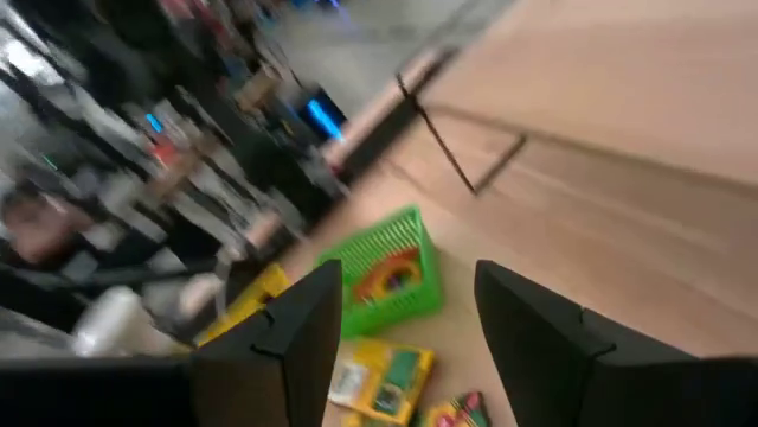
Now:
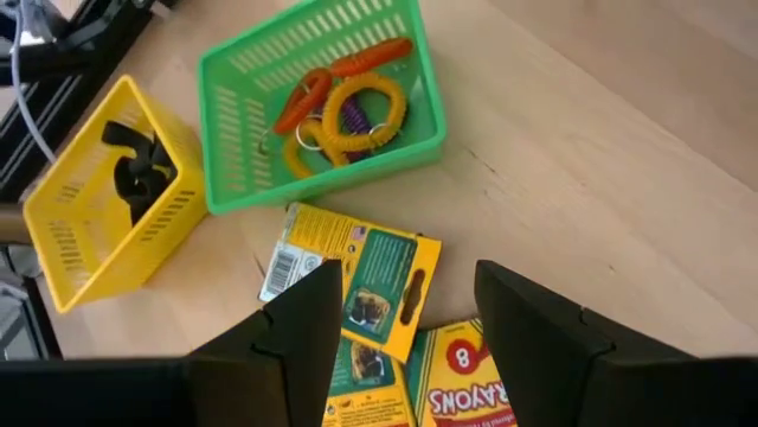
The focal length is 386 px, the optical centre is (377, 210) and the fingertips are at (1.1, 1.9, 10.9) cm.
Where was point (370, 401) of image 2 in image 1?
out of view
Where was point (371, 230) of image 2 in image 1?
[396, 349]
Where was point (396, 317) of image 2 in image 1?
[404, 398]
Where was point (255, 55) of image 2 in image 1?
[346, 254]
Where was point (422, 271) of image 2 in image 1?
[420, 368]
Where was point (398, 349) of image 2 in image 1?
[403, 417]
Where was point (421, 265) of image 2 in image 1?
[420, 365]
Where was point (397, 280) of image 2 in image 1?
[407, 376]
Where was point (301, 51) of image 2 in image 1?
[370, 252]
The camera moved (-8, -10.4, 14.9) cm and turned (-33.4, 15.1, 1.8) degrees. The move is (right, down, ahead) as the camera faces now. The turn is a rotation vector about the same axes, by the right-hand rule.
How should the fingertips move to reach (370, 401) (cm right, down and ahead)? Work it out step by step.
In image 1: out of view, so can't triangulate
Estimated depth ≈ 21.6 cm
Right of the camera = (x − centre x) × depth / focal length = (370 − 377) × 21.6 / 386 = -0.4 cm
Down from the camera = (y − centre y) × depth / focal length = (401 − 210) × 21.6 / 386 = 10.7 cm
Offset = (right, down, depth) − fingertips = (-0.4, 10.7, 21.6) − (1.1, 1.9, 10.9) = (-1.5, 8.8, 10.7) cm
Between the fingers? no
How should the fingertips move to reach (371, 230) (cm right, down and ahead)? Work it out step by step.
In image 1: (396, 349)
Lens distortion: small
Corrected for the turn = (396, 349) rotated by (33.4, -15.1, -1.8) degrees = (292, 117)
Shift in y = 117 − 230 = -113 px
Pixels from centre = 117 − 210 = -93 px
Depth = (focal length × move down − pixels from centre × move ahead) / shift = (386 × (-10.4) − (-93) × 14.9) / (-113) = (-4014.4 − (-1385.7)) / (-113) = -2628.7 / (-113) = 23.3 cm
Right of the camera = (x − centre x) × depth / focal length = (371 − 377) × 23.3 / 386 = -0.4 cm
Down from the camera = (y − centre y) × depth / focal length = (230 − 210) × 23.3 / 386 = 1.2 cm
Offset = (right, down, depth) − fingertips = (-0.4, 1.2, 23.3) − (1.1, 1.9, 10.9) = (-1.5, -0.7, 12.4) cm
Between the fingers? no
